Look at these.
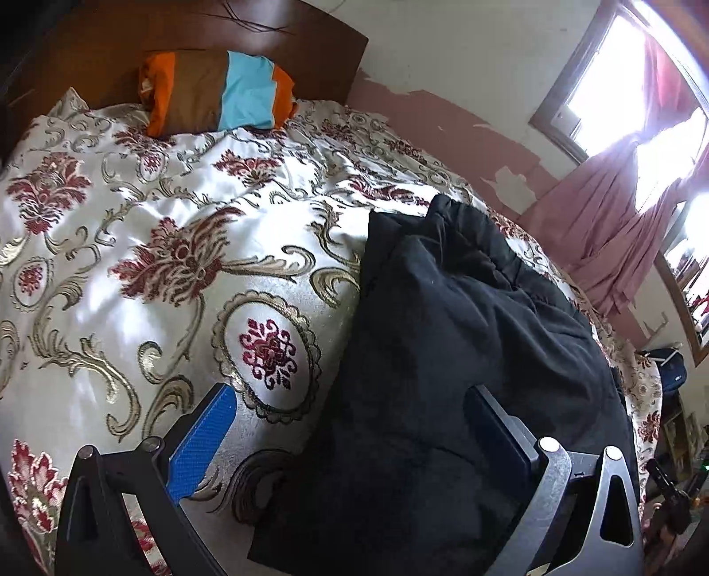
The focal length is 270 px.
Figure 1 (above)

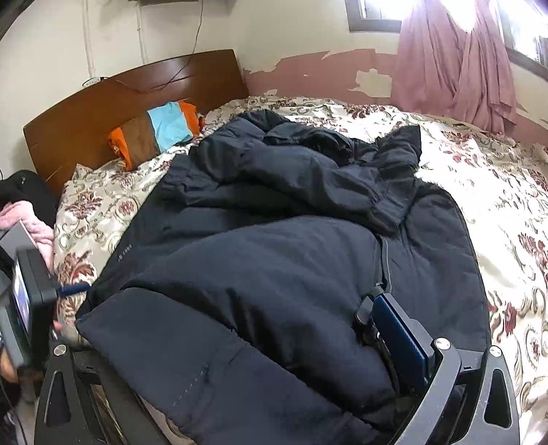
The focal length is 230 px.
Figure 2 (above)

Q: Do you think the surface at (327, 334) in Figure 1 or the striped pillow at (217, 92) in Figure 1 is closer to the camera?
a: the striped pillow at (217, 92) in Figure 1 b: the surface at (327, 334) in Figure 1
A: b
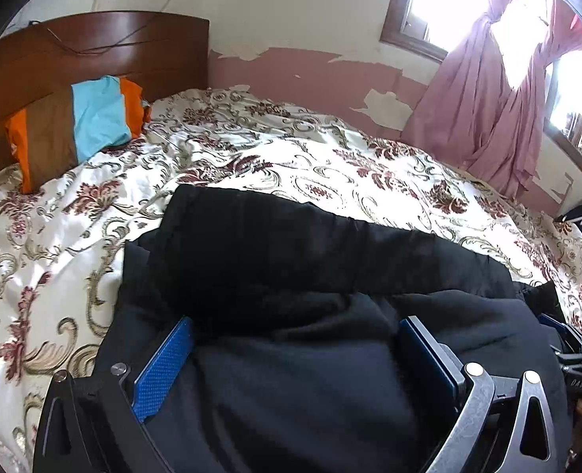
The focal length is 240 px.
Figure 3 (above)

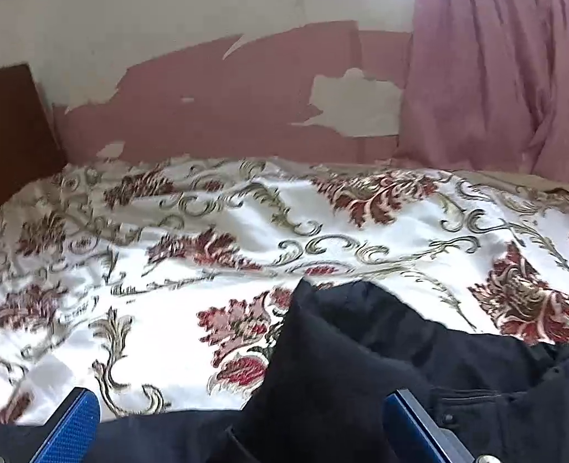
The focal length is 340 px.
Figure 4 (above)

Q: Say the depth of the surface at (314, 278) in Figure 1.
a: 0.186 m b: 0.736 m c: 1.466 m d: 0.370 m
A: a
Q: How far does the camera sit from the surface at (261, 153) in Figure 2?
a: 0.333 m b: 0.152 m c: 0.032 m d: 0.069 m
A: a
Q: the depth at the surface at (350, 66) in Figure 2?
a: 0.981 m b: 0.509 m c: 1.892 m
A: a
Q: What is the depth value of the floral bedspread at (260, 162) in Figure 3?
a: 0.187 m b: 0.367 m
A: b
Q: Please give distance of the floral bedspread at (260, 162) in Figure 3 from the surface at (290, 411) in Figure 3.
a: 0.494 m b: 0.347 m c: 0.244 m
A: b
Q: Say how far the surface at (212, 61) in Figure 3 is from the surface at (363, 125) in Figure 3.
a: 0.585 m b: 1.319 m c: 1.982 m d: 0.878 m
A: d
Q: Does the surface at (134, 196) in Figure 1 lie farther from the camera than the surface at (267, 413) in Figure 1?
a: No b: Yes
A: b
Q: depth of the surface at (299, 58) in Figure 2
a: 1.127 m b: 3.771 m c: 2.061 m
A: a
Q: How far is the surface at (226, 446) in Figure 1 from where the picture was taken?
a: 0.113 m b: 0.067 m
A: a
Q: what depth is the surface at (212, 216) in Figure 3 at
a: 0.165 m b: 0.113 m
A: b
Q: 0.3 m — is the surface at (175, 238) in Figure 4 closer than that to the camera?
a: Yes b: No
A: b
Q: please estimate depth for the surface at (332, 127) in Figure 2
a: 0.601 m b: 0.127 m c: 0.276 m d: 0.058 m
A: a
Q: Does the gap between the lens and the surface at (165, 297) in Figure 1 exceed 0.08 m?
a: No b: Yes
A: b
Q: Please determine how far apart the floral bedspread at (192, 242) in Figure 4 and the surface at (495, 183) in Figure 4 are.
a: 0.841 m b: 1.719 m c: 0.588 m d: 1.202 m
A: c
